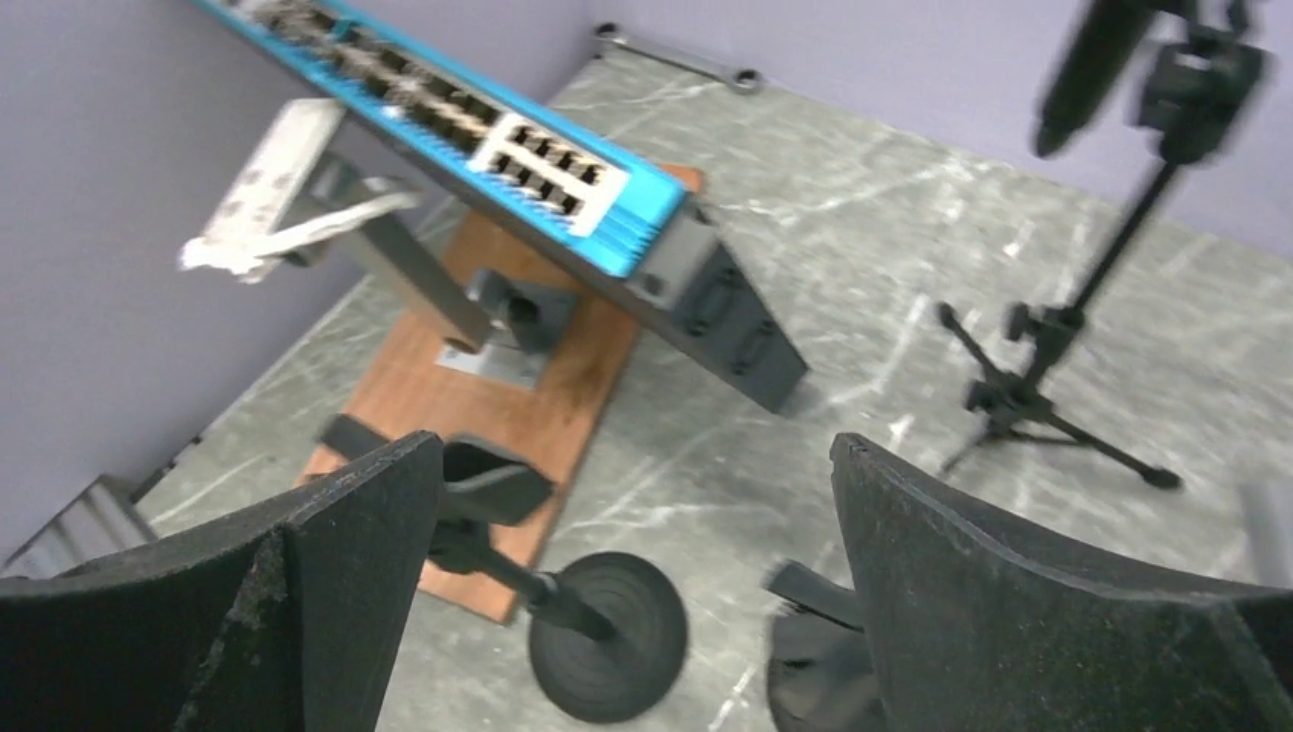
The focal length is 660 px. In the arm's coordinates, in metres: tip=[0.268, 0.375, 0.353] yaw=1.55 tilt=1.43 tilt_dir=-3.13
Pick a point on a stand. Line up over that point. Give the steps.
Stand: at (1205, 75)
Where the gripper would land: (746, 663)
Gap right in the picture ≈ 0.183 m
Gap up in the picture ≈ 0.135 m
Picture right, in the arm's axes = (cos(yaw), sin(yaw)) = (cos(1.55), sin(1.55)) = (0.021, 1.000)
Picture up, in the arm's axes = (-sin(yaw), cos(yaw)) = (-1.000, 0.021)
Move = gap right × picture right + gap up × picture up = 0.183 × (0.021, 1.000) + 0.135 × (-1.000, 0.021) = (-0.131, 0.186) m
New position = tip + move = (0.268, 0.375) + (-0.131, 0.186) = (0.137, 0.561) m
Length of the move = √((-0.131)² + 0.186²) = 0.228 m
Lined up to begin with (within 0.02 m)? 0.228 ≥ 0.02, so no
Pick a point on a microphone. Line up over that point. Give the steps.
Microphone: at (1110, 57)
Where the gripper would land: (746, 663)
Gap right in the picture ≈ 0.202 m
Gap up in the picture ≈ 0.222 m
Picture right, in the arm's axes = (cos(yaw), sin(yaw)) = (cos(1.55), sin(1.55)) = (0.021, 1.000)
Picture up, in the arm's axes = (-sin(yaw), cos(yaw)) = (-1.000, 0.021)
Move = gap right × picture right + gap up × picture up = 0.202 × (0.021, 1.000) + 0.222 × (-1.000, 0.021) = (-0.218, 0.207) m
New position = tip + move = (0.268, 0.375) + (-0.218, 0.207) = (0.050, 0.582) m
Length of the move = √((-0.218)² + 0.207²) = 0.301 m
Lined up to begin with (within 0.02 m)? 0.301 ≥ 0.02, so no
